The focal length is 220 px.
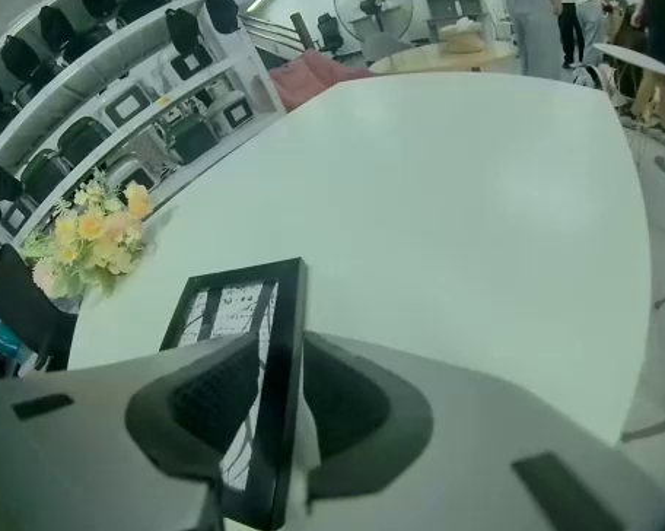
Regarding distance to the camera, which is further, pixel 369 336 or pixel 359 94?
pixel 359 94

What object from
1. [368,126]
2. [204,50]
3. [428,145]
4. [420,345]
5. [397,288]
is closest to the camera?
[420,345]

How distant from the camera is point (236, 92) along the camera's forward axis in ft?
3.550

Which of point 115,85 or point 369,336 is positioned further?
point 115,85

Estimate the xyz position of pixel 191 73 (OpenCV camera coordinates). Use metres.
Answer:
(-0.738, -1.062, 0.767)

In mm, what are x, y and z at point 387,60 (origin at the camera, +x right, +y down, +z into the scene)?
(287, -847, 712)

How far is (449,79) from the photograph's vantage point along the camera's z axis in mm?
300

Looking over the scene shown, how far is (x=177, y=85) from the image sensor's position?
0.761m

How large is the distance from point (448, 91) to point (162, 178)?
1.475 m

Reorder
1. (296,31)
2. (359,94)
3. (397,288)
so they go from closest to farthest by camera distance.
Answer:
(397,288) → (359,94) → (296,31)

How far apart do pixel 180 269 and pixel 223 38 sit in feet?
4.567

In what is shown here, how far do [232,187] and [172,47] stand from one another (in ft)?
4.173

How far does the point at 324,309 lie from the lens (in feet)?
0.467

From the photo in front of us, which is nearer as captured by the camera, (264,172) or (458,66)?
(264,172)

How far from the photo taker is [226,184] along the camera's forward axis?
1.022 feet

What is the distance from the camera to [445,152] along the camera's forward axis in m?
0.196

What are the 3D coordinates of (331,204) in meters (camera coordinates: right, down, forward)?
(0.000, -0.056, 0.201)

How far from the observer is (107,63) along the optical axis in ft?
1.510

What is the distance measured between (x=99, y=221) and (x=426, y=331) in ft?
1.229

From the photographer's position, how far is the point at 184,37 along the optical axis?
21.38 inches

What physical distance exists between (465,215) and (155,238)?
401 millimetres

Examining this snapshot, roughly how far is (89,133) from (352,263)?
152.9 cm

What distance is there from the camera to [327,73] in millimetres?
1360
